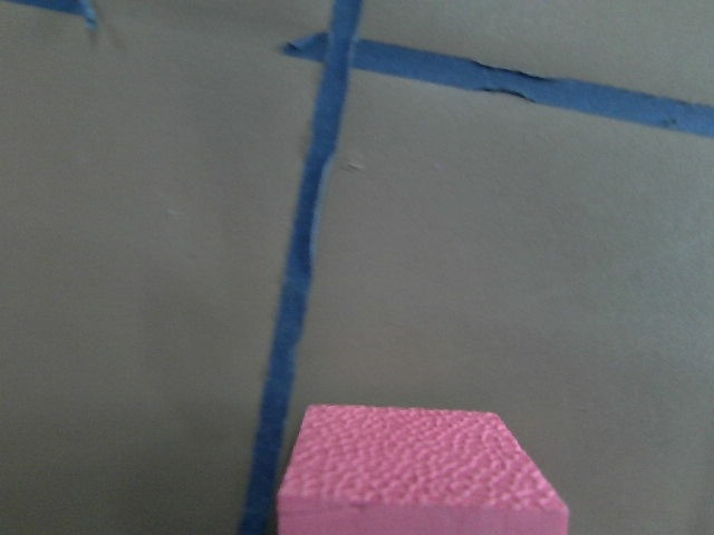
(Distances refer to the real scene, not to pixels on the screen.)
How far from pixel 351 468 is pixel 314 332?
0.232 feet

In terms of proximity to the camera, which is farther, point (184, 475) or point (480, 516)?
point (184, 475)

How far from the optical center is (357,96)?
0.175 m

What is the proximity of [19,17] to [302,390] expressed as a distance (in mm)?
161

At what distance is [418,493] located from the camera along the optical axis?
103 millimetres

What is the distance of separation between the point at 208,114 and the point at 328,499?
0.132 meters

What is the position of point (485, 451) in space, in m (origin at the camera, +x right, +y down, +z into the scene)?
(0.031, 0.045, 0.124)

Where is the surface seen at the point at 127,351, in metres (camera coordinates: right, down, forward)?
(-0.081, 0.030, 0.180)

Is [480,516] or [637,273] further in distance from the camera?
[637,273]

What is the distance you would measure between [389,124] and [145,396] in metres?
0.127

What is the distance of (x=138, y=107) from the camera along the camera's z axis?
17.7 cm

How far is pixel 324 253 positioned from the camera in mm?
178

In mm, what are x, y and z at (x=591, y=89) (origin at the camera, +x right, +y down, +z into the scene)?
(79, -59, 173)

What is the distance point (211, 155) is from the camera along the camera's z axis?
17.7cm

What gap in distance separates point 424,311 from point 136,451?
113 mm

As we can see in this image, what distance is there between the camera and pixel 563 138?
17.4 cm

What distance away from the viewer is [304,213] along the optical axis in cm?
17.7

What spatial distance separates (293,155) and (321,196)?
0.017m

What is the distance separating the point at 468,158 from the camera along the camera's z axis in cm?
17.5

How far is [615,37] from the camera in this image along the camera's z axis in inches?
6.79

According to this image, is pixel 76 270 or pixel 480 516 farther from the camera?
pixel 76 270
